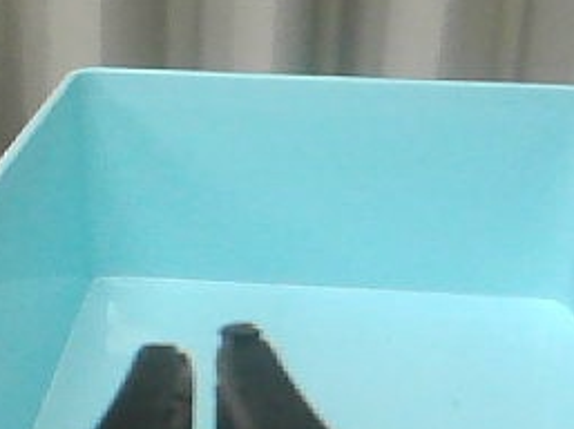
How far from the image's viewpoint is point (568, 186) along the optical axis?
18.96 inches

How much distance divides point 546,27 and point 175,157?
294mm

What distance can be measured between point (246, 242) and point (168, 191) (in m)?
0.04

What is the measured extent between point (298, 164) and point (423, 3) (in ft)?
0.63

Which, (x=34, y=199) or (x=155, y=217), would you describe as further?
(x=155, y=217)

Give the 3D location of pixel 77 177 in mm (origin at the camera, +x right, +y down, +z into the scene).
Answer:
(-89, -16, 461)

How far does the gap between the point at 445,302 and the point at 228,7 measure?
0.807 ft

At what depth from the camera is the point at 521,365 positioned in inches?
17.58

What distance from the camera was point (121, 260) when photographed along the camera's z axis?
0.49 meters

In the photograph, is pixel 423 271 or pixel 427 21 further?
pixel 427 21

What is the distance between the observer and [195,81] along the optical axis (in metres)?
0.47

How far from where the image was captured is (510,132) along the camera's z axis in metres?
0.48

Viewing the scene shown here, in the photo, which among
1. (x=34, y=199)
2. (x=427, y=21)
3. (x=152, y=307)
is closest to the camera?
(x=34, y=199)

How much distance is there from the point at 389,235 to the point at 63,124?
154 millimetres

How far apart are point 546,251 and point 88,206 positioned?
0.662 ft

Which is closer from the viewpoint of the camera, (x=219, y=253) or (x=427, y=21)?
(x=219, y=253)

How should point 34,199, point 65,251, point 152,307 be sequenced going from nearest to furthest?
point 34,199 < point 65,251 < point 152,307

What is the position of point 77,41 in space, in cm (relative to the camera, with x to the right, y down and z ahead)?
(-12.3, -10.1, 63.4)

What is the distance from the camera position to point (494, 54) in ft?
2.20

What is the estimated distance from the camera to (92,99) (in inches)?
18.40

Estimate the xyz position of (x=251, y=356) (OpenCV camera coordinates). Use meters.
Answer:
(-0.004, 0.014, 0.107)

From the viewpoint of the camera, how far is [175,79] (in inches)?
18.35

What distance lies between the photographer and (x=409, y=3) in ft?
2.08
